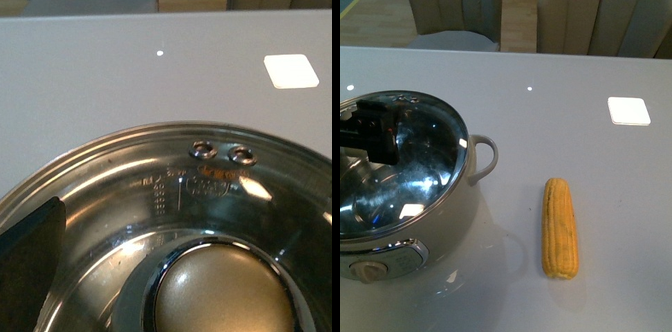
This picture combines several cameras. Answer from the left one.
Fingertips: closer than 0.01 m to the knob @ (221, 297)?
no

